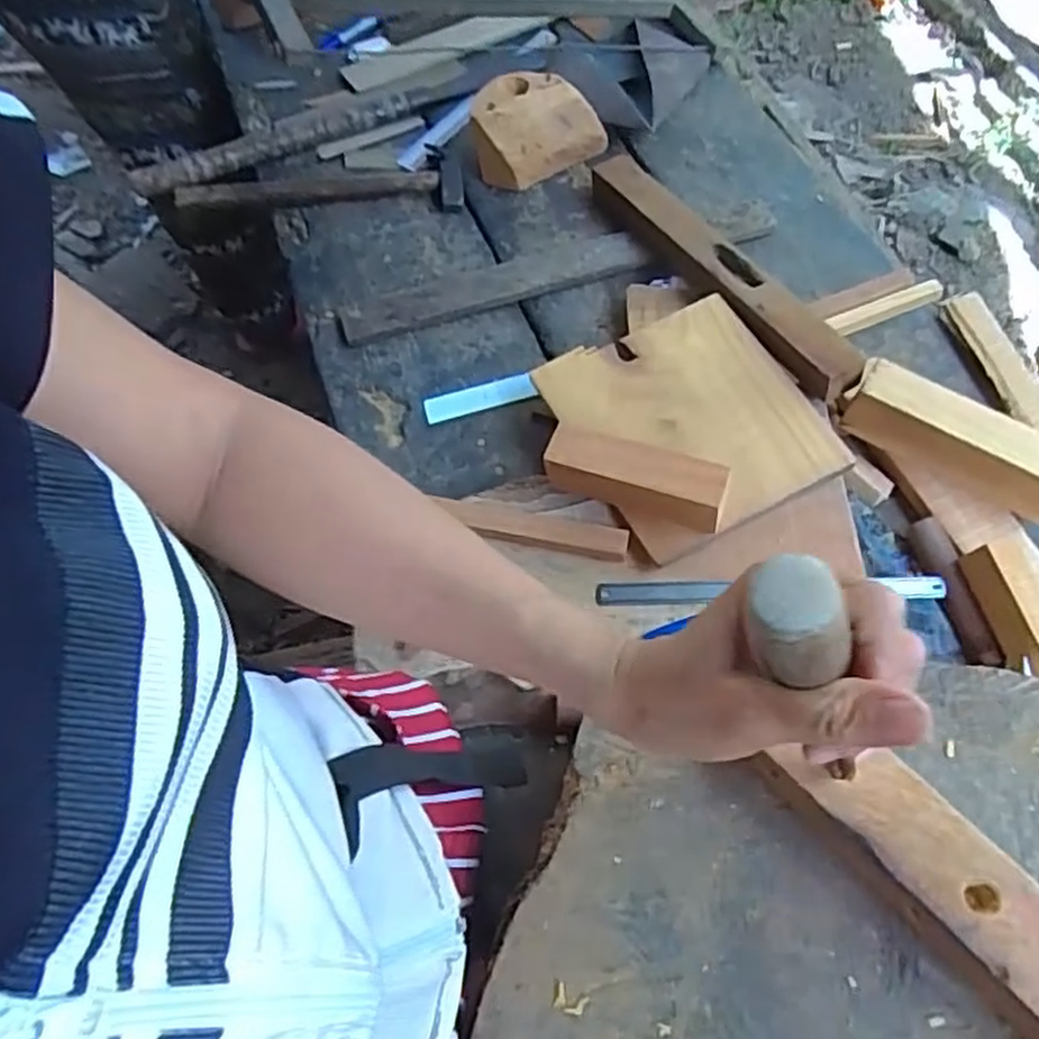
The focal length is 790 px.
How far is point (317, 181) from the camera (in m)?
0.950
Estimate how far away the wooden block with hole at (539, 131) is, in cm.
95.2
